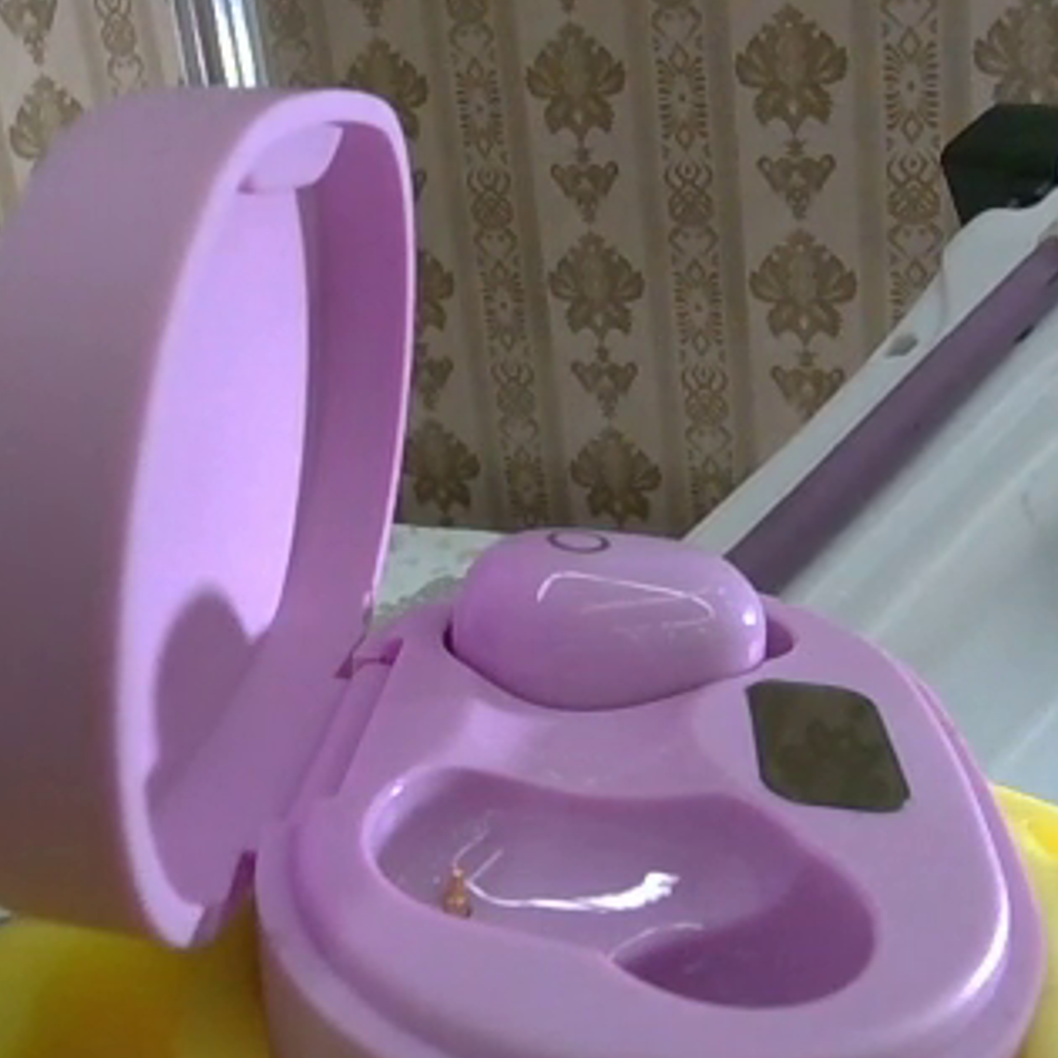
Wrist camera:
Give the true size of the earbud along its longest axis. Approx. 0.8 inches.
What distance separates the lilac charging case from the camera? Approx. 2.6 inches.
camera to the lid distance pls Approx. 3.2 inches.
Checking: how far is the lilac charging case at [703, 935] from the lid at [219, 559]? Approx. 1.4 inches.
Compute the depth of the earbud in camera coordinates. Approx. 3.4 inches.
